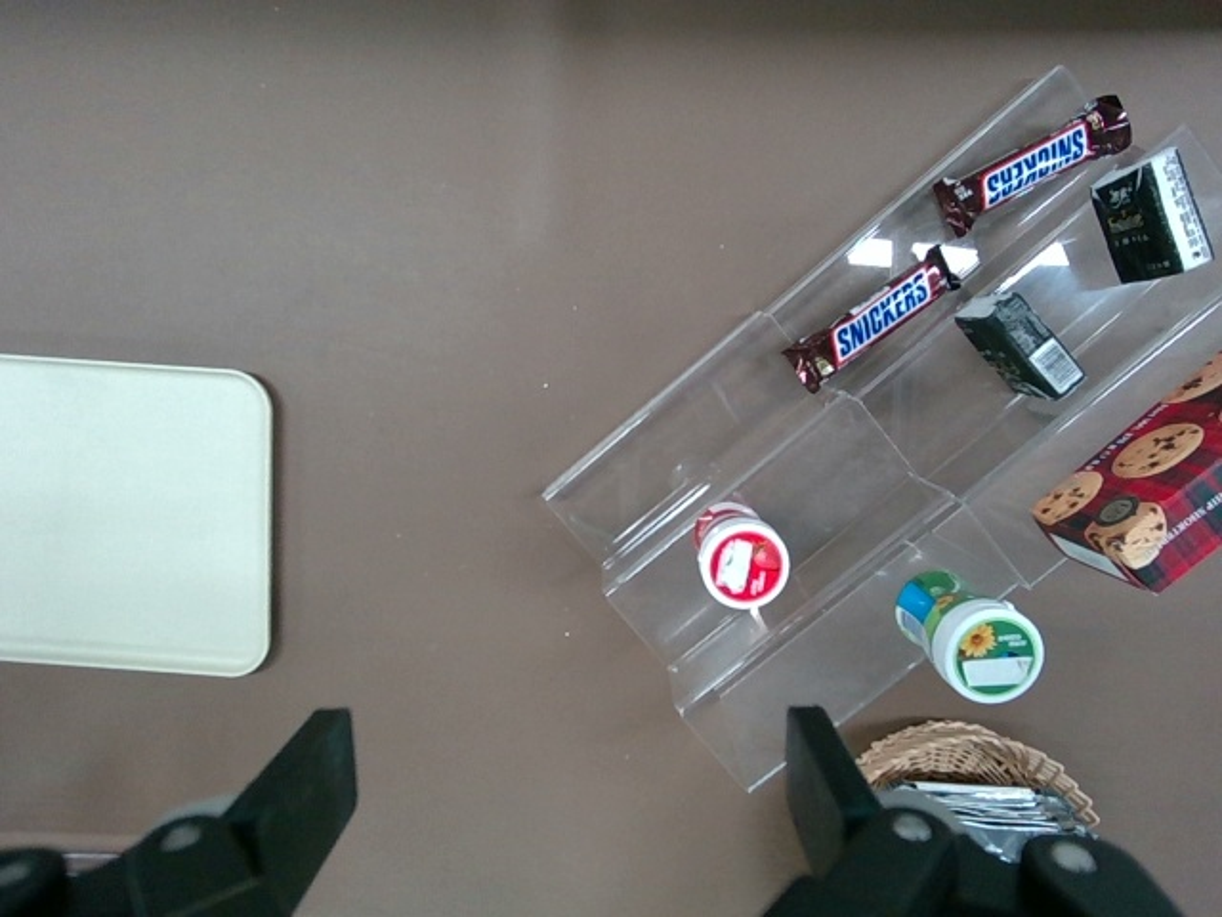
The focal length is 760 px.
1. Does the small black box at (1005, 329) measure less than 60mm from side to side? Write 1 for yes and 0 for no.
1
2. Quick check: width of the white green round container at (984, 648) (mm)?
About 46mm
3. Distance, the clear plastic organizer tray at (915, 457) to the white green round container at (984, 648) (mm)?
About 248mm
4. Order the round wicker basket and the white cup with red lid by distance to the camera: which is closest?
The white cup with red lid
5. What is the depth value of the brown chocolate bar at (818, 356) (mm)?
About 527mm
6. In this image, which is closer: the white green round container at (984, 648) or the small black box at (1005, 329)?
The white green round container
